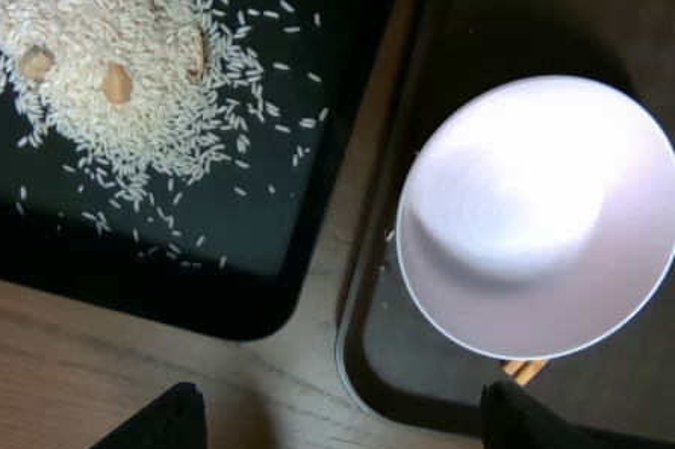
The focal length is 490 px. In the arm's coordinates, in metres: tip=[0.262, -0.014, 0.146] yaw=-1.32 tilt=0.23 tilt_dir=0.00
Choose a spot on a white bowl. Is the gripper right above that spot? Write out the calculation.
White bowl: at (539, 215)
Spot straight below the gripper: (321, 239)
Gap right in the picture ~ 0.107 m
Gap up in the picture ~ 0.009 m
Picture right, in the arm's axes = (cos(yaw), sin(yaw)) = (cos(-1.32), sin(-1.32)) = (0.248, -0.969)
Picture up, in the arm's axes = (-sin(yaw), cos(yaw)) = (0.969, 0.248)
Move = gap right * picture right + gap up * picture up = 0.107 * (0.248, -0.969) + 0.009 * (0.969, 0.248) = (0.035, -0.101) m
New position = tip + move = (0.262, -0.014) + (0.035, -0.101) = (0.297, -0.115) m
Distance to move = sqrt(0.035**2 + (-0.101)**2) = 0.107 m
Lined up (within 0.02 m)? 0.107 >= 0.02, so no
